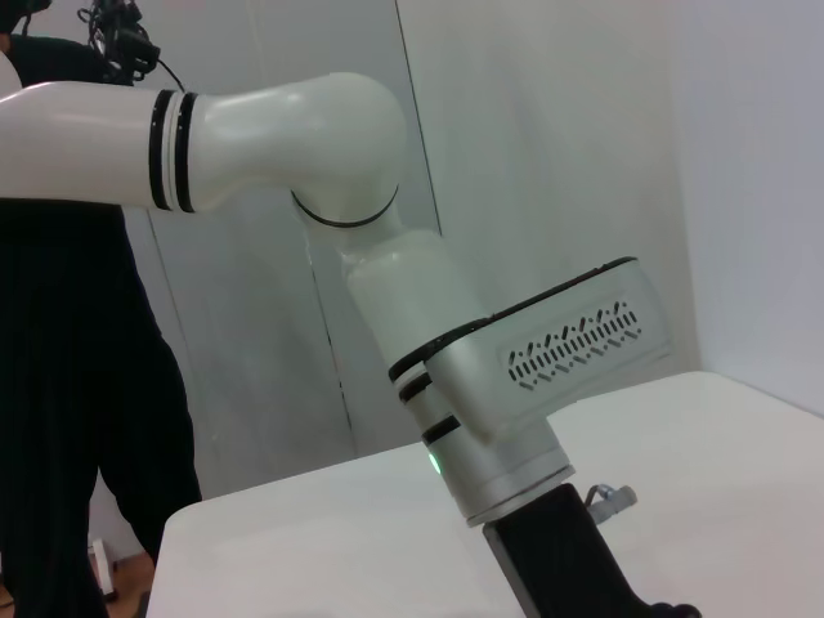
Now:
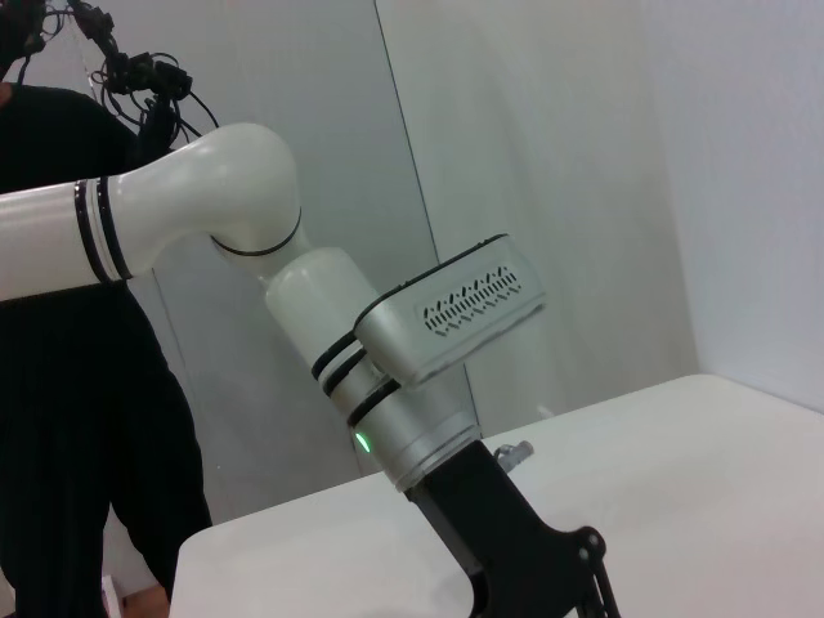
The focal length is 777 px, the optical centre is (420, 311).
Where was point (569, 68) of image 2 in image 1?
[584, 50]
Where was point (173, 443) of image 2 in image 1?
[166, 413]
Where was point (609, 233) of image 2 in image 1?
[616, 221]
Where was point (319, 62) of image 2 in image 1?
[329, 32]
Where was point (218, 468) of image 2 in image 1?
[211, 438]
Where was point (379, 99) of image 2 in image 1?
[388, 73]
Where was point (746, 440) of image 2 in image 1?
[745, 441]
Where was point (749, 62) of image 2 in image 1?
[771, 53]
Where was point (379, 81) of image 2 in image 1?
[388, 54]
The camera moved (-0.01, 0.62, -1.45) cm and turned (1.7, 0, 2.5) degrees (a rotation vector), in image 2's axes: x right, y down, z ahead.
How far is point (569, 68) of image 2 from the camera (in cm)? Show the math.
Same point in image 1: (584, 50)
Lens distortion: small
Corrected for the turn = (584, 50) rotated by (-1.7, 0, -2.5) degrees = (572, 69)
Parallax in x = 572 - 569 = 3 px, too small to triangulate
Estimated depth ~ 115.6 cm
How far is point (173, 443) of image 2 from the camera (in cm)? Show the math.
Same point in image 1: (166, 413)
Lens distortion: small
Corrected for the turn = (166, 413) rotated by (-1.7, 0, -2.5) degrees = (170, 448)
Parallax in y = 448 - 443 = 5 px, too small to triangulate
Estimated depth ~ 139.3 cm
